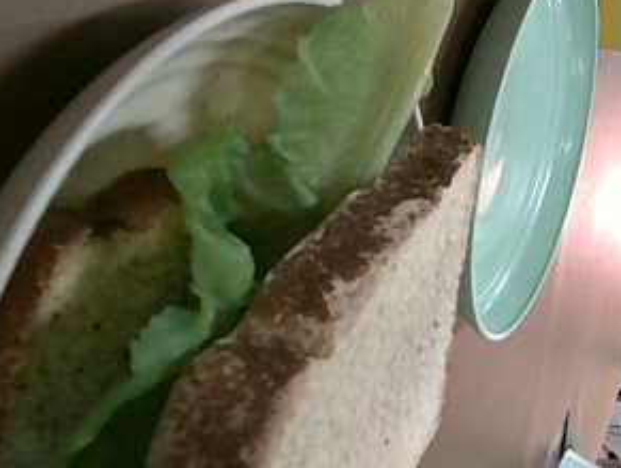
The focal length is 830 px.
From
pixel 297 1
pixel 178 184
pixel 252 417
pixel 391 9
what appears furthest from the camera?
pixel 391 9

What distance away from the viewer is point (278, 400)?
0.143 m

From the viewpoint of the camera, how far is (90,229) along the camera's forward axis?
0.557ft

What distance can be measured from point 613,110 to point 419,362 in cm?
58.1

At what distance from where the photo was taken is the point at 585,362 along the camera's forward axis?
0.948 metres

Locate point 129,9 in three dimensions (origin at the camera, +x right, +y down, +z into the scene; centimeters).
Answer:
(-3.9, -4.9, 18.8)

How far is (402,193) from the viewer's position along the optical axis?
0.666 ft

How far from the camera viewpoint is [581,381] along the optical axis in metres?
0.948

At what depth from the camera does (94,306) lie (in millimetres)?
173

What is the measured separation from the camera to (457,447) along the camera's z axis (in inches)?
20.21

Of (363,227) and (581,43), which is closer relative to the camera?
(363,227)

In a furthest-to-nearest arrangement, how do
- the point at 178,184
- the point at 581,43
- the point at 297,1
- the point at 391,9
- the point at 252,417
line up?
the point at 581,43
the point at 391,9
the point at 297,1
the point at 178,184
the point at 252,417

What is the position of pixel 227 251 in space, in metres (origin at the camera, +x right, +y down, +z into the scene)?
(-0.015, 0.003, 0.157)

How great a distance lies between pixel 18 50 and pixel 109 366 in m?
0.066

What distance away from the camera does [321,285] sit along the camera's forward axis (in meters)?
0.166

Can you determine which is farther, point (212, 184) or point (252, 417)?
point (212, 184)

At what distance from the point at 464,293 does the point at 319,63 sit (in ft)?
0.627

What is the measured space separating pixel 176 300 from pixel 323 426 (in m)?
0.049

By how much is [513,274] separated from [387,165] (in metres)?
0.281

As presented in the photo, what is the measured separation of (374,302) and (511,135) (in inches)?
11.58

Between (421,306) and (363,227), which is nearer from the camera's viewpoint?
(363,227)

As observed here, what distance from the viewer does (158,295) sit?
187mm

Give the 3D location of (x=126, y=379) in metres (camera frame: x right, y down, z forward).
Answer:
(-0.033, 0.027, 0.158)
